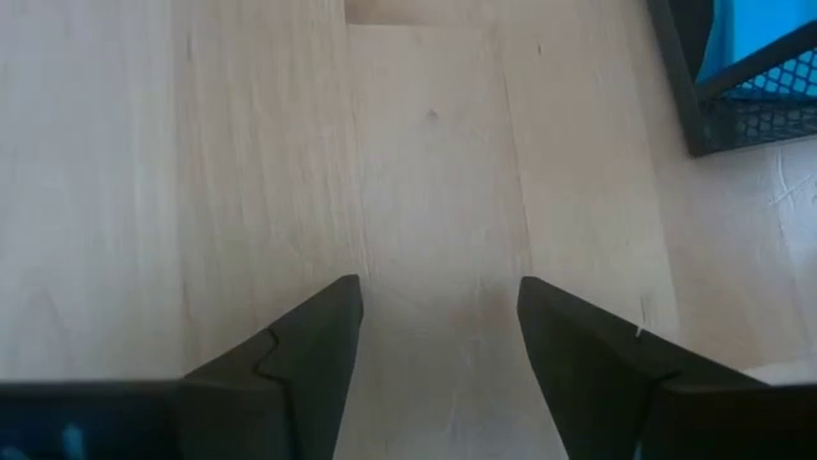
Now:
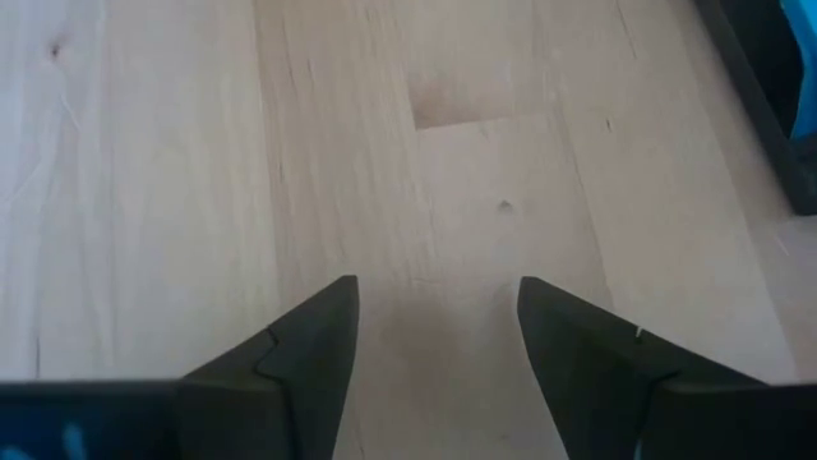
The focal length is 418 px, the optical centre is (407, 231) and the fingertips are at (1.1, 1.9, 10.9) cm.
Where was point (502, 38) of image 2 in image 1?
out of view
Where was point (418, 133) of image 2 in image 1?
[348, 27]
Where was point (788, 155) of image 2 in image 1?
[691, 99]
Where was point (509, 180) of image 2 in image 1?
[440, 90]
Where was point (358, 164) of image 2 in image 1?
[279, 51]
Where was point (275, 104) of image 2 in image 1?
out of view
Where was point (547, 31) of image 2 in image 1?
out of view
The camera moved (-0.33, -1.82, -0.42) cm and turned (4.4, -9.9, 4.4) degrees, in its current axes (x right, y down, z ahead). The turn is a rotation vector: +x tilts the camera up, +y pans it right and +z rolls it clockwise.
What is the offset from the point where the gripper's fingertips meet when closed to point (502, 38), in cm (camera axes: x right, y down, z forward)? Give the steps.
Match in image 1: out of view, so can't triangulate
Depth by eye ≈ 13.9 cm
Right of the camera = (x - centre x) · depth / focal length = (502 - 407) · 13.9 / 418 = 3.2 cm
Down from the camera = (y - centre y) · depth / focal length = (38 - 231) · 13.9 / 418 = -6.4 cm
Offset = (right, down, depth) - fingertips = (3.2, -6.4, 13.9) - (1.1, 1.9, 10.9) = (2.1, -8.3, 3.0) cm
Is that point where the fingertips would close? no
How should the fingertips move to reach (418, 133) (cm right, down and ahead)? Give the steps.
Match in image 1: (348, 27)
Lens distortion: small
Without the rotation = (348, 27) rotated by (-4.4, 9.9, -4.4) degrees = (408, 70)
Disparity in y = 70 - 133 = -63 px
Pixels from centre = 70 - 231 = -161 px
Depth = (focal length · move down - pixels from centre · move ahead) / disparity = (418 · (-1.82) - (-161) · (-0.42)) / (-63) = (-760.76 - 67.62) / (-63) = -828.38 / (-63) = 13.1 cm
Right of the camera = (x - centre x) · depth / focal length = (418 - 407) · 13.1 / 418 = 0.3 cm
Down from the camera = (y - centre y) · depth / focal length = (133 - 231) · 13.1 / 418 = -3.1 cm
Offset = (right, down, depth) - fingertips = (0.3, -3.1, 13.1) - (1.1, 1.9, 10.9) = (-0.8, -5.0, 2.2) cm
Is that point where the fingertips would close? no
